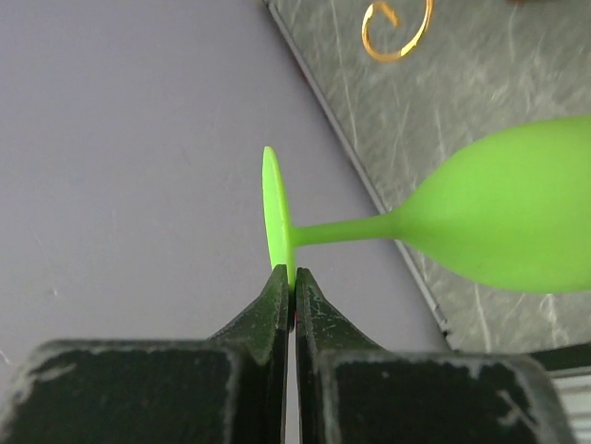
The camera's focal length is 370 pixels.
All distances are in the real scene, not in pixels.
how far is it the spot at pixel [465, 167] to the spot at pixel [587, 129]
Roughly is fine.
2 inches
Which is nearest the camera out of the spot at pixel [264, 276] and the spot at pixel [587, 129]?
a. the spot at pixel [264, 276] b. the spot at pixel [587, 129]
b. the spot at pixel [587, 129]
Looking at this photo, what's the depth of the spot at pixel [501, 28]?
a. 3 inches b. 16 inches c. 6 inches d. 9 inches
b. 16 inches
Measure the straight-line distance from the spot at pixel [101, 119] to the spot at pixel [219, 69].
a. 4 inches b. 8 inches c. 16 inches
b. 8 inches
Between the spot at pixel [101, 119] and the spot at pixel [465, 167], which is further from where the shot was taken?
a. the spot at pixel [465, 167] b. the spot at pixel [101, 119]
b. the spot at pixel [101, 119]
